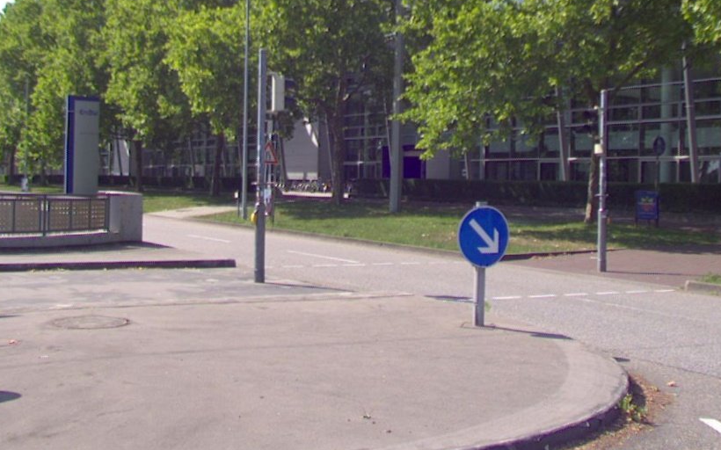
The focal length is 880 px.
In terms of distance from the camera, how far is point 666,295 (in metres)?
14.4

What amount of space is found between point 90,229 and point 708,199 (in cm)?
2275

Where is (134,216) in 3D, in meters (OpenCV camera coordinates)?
(-4.84, -0.17, 18.60)

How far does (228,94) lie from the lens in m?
34.1

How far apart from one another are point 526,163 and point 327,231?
3114cm

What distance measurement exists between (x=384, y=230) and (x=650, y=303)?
15649mm

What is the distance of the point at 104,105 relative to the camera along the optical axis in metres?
55.1

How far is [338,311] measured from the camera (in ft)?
31.5

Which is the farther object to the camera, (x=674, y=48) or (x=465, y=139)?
(x=465, y=139)

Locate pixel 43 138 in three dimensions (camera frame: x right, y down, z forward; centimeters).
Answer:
(-2123, -561, 5746)

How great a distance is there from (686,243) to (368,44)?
15.4 m

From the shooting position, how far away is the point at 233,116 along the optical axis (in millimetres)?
40267

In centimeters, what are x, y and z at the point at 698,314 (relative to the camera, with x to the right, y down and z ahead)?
(449, 114, 1202)

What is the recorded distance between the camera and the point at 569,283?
15.7 meters

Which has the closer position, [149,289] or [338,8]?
[149,289]

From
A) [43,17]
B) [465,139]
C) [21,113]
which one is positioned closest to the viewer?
[465,139]

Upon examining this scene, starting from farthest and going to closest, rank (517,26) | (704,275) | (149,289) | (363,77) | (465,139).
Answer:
(363,77), (465,139), (517,26), (704,275), (149,289)

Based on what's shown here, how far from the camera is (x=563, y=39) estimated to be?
24114 millimetres

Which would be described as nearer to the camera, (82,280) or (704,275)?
(82,280)

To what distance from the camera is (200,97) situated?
3336 cm

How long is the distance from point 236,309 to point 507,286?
661 centimetres

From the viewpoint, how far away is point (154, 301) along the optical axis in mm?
11177

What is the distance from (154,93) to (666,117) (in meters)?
29.0
